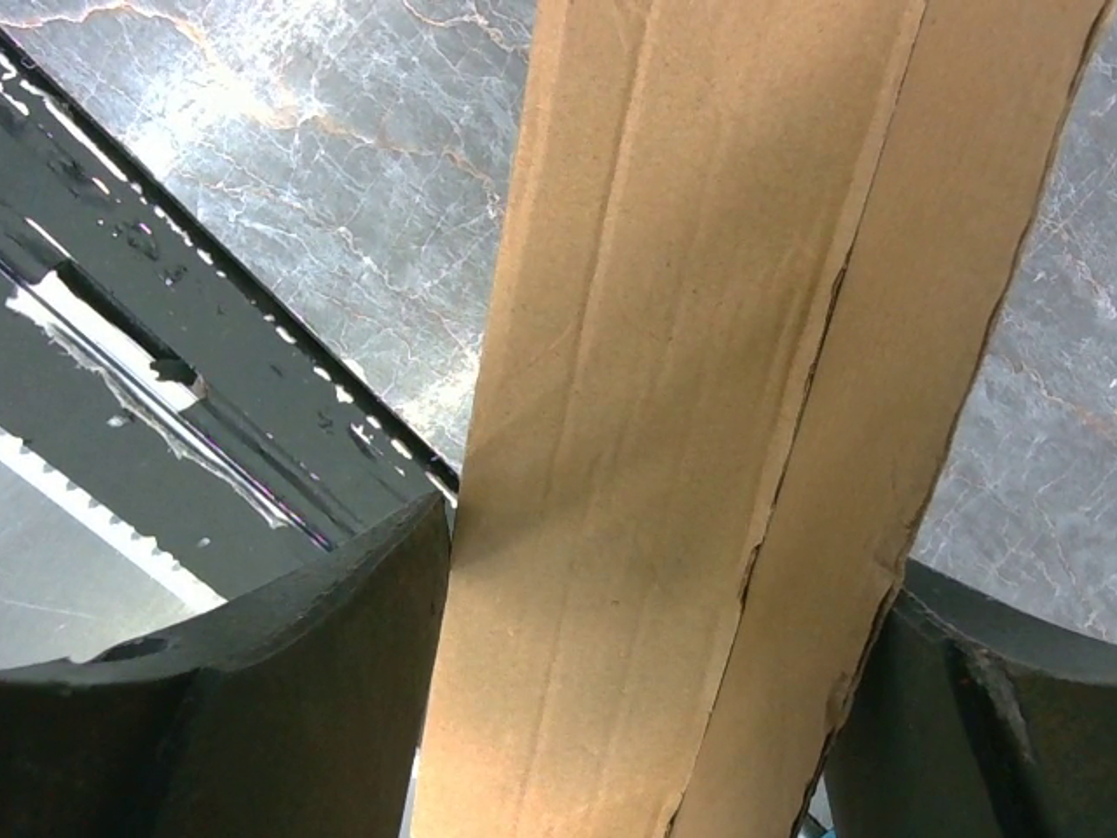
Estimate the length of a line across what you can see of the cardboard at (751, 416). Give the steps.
True size ≈ 7.5 cm
Edge pixels: (481, 373), (946, 448)
Size in pixels = sqrt((946 - 481)^2 + (448 - 373)^2) = 471 px
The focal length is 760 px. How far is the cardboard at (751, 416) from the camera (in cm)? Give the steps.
Depth = focal length * true size / size in pixels = 760 * 7.5 / 471 = 12.1 cm
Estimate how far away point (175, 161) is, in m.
0.280
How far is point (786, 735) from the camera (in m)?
0.127
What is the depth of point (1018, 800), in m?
0.062
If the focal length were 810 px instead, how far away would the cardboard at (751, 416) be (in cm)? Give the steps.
Depth = focal length * true size / size in pixels = 810 * 7.5 / 471 = 12.9 cm
